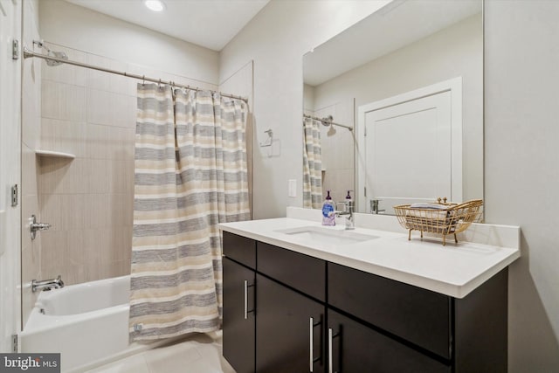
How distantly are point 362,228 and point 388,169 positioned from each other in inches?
13.5

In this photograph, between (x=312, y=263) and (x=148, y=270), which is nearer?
(x=312, y=263)

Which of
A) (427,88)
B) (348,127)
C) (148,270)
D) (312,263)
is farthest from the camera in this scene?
(148,270)

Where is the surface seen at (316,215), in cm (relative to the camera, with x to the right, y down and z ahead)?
(24, 19, 167)

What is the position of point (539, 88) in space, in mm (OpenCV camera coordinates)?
(865, -326, 854)

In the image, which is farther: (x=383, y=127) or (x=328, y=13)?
(x=328, y=13)

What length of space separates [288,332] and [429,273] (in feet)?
2.20

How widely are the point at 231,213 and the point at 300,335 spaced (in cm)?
132

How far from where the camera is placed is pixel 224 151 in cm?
218

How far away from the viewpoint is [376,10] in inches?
52.3

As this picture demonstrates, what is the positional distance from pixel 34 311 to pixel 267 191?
1747mm

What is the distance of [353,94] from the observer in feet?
4.81

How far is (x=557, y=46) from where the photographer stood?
32.3 inches

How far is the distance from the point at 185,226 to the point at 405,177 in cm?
155

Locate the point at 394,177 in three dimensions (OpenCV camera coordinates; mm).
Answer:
(575, -44, 1284)

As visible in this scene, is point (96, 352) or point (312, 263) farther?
point (96, 352)

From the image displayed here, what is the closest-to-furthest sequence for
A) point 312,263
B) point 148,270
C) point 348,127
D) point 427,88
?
point 312,263 < point 427,88 < point 348,127 < point 148,270

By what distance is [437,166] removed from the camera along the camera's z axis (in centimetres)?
112

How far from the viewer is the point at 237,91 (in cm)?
253

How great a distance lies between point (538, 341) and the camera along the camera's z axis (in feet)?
2.80

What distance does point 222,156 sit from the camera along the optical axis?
84.2 inches

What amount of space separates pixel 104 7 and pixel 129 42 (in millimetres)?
287

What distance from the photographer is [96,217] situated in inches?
86.7
